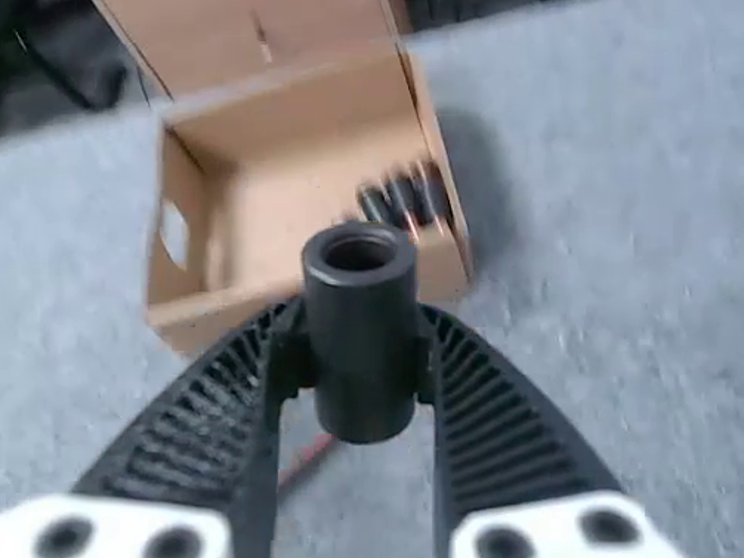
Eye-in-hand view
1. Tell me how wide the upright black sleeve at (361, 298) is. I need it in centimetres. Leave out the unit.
1.9
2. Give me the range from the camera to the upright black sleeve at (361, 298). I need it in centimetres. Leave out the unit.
11.0
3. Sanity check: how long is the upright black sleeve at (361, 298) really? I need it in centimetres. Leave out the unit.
4.2
